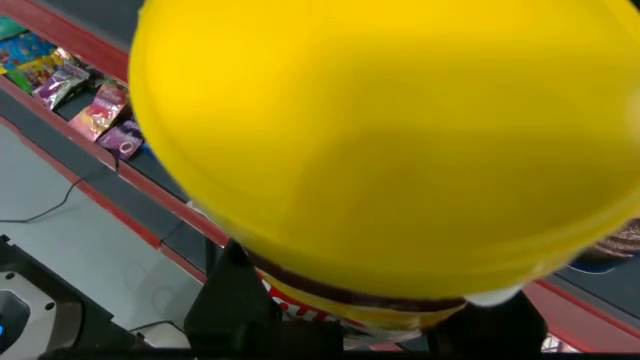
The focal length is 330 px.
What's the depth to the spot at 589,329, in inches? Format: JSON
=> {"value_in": 9.3}
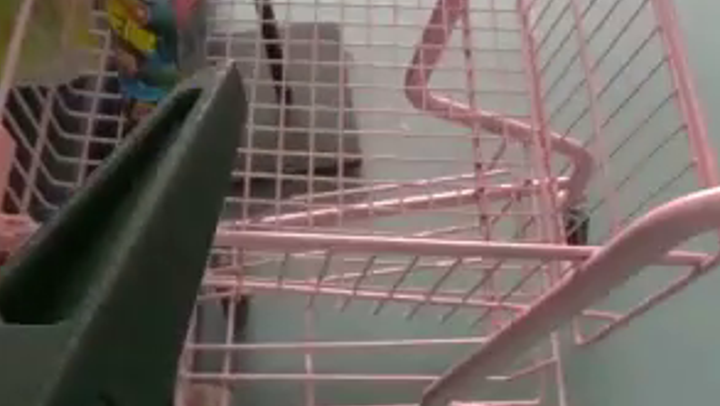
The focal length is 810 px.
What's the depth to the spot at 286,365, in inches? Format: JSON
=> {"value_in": 48.6}
